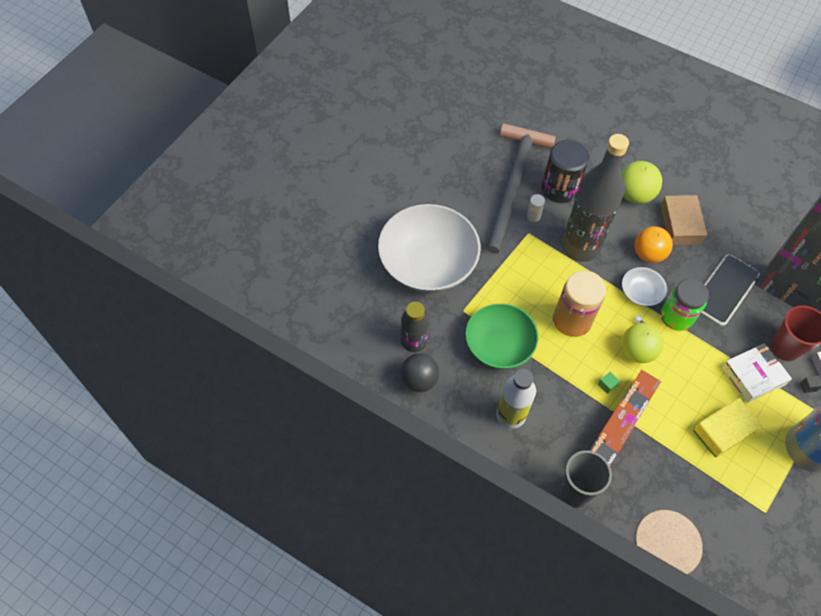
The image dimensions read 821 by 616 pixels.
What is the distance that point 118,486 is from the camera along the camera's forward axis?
225.4 cm

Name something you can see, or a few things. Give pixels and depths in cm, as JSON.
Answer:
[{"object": "hammer", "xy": [515, 178], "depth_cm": 161.3}, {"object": "block", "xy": [811, 384], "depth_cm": 140.9}]

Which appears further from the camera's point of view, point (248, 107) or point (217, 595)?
point (217, 595)

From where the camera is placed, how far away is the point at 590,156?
1676 mm

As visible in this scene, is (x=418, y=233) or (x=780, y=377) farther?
(x=418, y=233)

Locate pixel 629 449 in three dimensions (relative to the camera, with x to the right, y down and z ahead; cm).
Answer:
(36.9, 23.8, 137.4)

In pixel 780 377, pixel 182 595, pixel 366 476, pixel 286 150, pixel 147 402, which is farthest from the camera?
pixel 182 595

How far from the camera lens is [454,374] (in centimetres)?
143.5

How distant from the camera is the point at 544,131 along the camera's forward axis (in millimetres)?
1706

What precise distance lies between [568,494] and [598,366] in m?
0.265

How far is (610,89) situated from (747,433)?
31.73 inches

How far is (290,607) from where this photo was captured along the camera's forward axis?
6.923 feet

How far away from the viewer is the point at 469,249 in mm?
1527

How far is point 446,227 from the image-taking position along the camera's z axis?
1.557 meters

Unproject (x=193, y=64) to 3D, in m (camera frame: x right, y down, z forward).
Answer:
(-0.645, -0.724, 2.432)

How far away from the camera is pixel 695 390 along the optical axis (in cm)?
142.6

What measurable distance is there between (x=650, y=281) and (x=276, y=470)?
0.759 m

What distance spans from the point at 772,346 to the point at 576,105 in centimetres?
64.4
